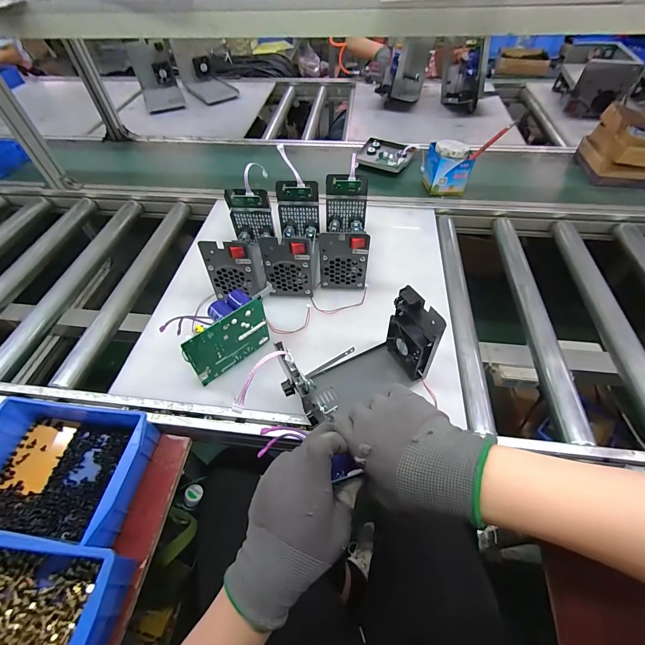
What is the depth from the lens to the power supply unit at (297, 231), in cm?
67.9
